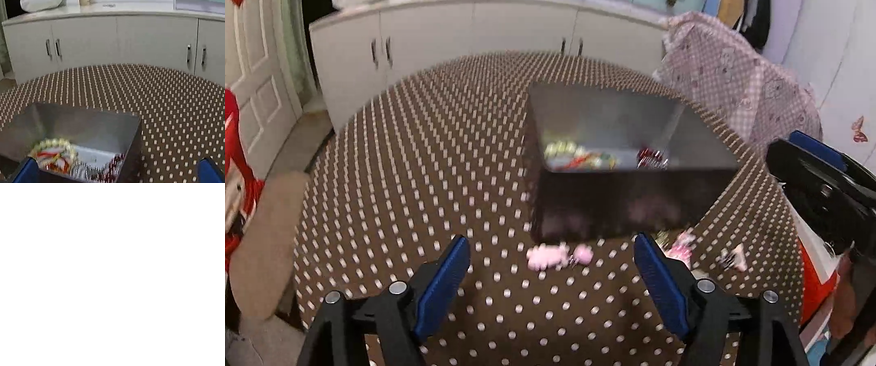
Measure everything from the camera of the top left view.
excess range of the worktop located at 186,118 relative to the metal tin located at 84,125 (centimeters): 6
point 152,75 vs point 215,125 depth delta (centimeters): 16
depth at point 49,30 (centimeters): 110
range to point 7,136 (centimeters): 22
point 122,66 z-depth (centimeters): 50
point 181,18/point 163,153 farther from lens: point 181,18
